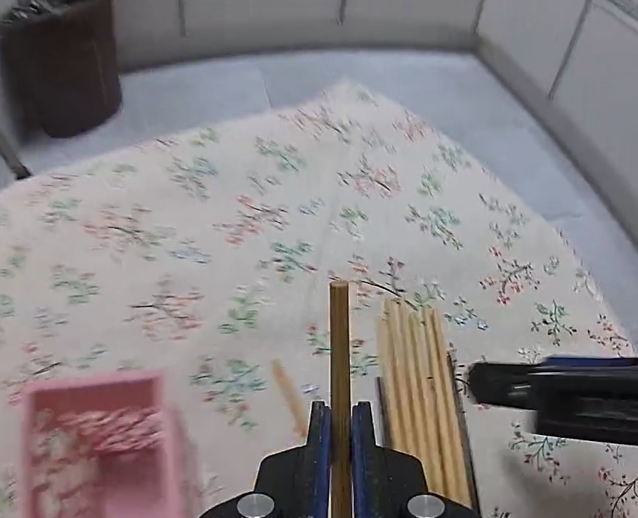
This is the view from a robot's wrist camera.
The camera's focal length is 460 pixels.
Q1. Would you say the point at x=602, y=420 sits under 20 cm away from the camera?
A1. yes

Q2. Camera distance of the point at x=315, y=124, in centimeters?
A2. I'd estimate 45.1 cm.

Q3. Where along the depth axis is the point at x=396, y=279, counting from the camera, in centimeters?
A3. That's 35.2 cm.

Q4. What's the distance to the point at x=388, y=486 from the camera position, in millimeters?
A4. Looks like 83 mm.

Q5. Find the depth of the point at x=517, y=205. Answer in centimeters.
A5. It's about 42.3 cm away.

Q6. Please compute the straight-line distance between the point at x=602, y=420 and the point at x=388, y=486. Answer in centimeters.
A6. Close to 7.5 cm.

